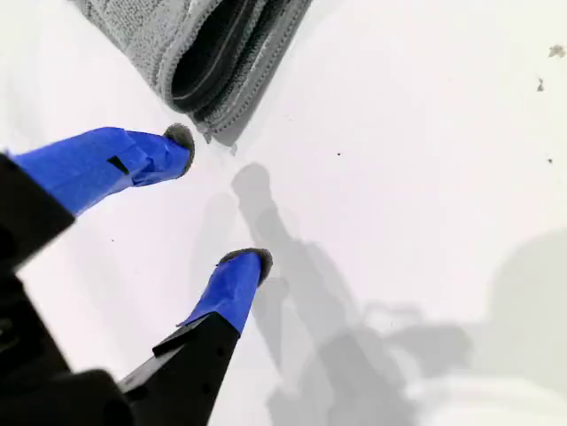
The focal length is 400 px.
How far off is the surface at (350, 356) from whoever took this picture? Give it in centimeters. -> 16.1
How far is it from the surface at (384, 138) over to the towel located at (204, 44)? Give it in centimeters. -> 7.8
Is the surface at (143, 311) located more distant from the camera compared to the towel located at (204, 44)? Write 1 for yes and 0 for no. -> 1
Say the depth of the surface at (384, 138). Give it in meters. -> 0.142
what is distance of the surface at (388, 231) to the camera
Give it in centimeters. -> 14.5
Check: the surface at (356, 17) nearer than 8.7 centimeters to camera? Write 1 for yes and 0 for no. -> 0
